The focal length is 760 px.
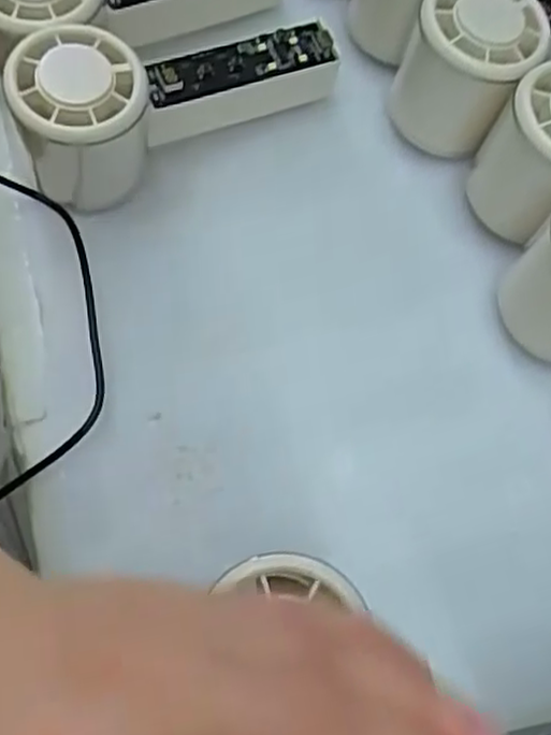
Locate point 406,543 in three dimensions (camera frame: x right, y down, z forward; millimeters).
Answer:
(54, 72, 307)

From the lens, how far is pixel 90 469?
1.014 feet

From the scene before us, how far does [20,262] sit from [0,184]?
0.037 m

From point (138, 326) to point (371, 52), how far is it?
0.603 ft

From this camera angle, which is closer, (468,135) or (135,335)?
(135,335)

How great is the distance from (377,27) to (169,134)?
11.4cm

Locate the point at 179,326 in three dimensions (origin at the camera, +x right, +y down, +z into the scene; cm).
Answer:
(-4.1, -1.8, 33.1)

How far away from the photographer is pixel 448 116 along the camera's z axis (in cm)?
35.4

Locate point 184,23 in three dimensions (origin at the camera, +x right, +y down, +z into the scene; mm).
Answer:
(-45, -169, 385)

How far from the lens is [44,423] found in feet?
1.047

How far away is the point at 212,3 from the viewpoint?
0.382m

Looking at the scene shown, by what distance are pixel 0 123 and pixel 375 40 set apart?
0.186 metres

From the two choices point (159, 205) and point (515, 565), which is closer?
point (515, 565)

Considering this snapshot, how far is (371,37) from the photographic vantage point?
14.98 inches

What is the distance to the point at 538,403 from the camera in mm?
323

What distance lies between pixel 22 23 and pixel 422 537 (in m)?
0.269

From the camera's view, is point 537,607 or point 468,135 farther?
point 468,135

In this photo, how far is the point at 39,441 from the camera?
1.043 ft

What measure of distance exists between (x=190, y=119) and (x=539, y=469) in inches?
8.61

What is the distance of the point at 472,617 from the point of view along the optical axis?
0.990ft

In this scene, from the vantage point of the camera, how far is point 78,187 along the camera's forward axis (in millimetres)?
383
